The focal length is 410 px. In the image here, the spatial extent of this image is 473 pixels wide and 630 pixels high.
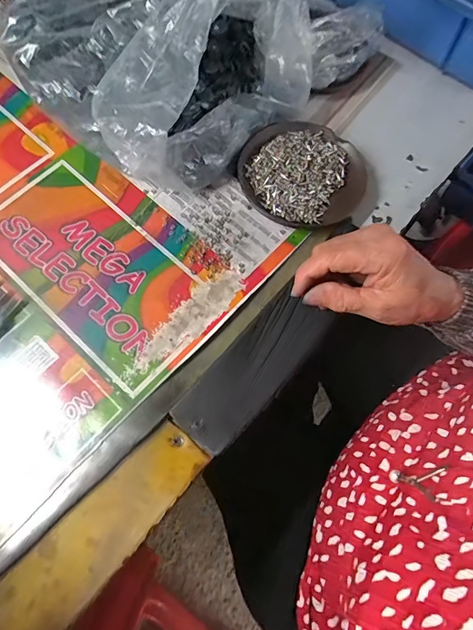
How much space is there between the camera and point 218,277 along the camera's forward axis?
0.35 m

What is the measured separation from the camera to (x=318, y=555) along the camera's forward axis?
36.8cm

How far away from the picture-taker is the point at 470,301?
1.029ft

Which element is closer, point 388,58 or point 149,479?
point 149,479

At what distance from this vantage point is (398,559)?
25.8cm

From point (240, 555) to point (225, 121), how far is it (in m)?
0.45

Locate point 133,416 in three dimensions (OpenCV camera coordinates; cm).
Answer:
(-7.7, 7.6, 30.7)

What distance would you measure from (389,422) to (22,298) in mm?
343

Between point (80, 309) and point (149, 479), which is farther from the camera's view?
point (80, 309)

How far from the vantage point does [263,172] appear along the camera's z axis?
36.8cm

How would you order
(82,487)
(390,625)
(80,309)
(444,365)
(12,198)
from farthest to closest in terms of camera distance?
(444,365)
(12,198)
(80,309)
(82,487)
(390,625)

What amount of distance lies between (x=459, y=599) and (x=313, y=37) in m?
0.45

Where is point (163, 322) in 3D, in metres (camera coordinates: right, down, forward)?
(-0.060, 0.006, 0.335)

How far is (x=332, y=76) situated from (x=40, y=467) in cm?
43.7

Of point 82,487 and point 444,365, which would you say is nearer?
point 82,487

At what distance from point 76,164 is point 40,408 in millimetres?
229

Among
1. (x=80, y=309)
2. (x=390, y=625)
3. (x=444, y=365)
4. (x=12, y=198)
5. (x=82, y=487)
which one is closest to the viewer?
(x=390, y=625)

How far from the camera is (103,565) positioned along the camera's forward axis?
0.907ft

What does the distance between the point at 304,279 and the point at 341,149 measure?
0.17 metres

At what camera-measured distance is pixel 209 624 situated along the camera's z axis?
2.546 feet

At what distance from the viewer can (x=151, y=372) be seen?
0.32 m

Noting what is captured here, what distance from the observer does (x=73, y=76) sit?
38.7 centimetres

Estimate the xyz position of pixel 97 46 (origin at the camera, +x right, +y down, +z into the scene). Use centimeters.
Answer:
(-13.2, -25.6, 38.8)
